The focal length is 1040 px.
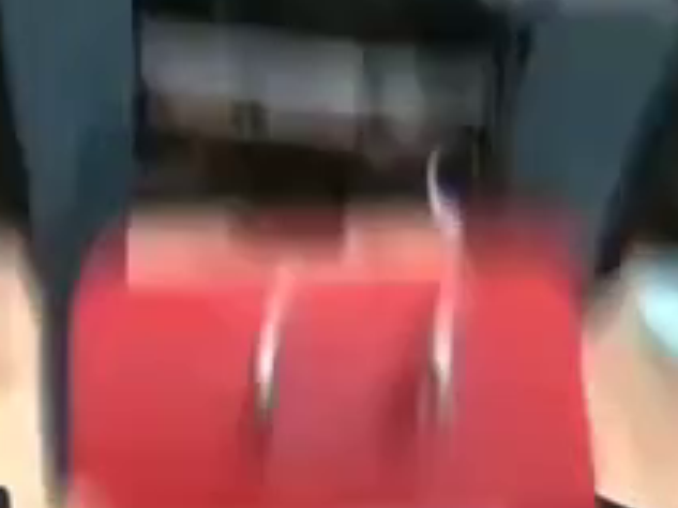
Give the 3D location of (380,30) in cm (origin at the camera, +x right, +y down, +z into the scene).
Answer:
(0.6, -3.4, 16.7)

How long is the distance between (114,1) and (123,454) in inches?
2.82

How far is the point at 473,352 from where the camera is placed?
8.6cm

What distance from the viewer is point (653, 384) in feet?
1.49

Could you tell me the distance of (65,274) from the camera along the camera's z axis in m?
0.11

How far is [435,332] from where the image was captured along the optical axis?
0.09 metres

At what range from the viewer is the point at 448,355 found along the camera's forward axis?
3.37 inches

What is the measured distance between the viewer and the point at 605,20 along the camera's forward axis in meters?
0.14

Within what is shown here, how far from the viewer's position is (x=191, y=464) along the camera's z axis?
82 millimetres

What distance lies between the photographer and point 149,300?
0.09 m

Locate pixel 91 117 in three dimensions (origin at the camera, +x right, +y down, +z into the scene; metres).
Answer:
(-0.030, -0.016, 0.123)

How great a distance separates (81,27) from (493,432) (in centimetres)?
7.7

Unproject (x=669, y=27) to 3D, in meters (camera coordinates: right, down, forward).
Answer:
(0.041, -0.028, 0.143)

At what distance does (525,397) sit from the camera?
0.281 feet
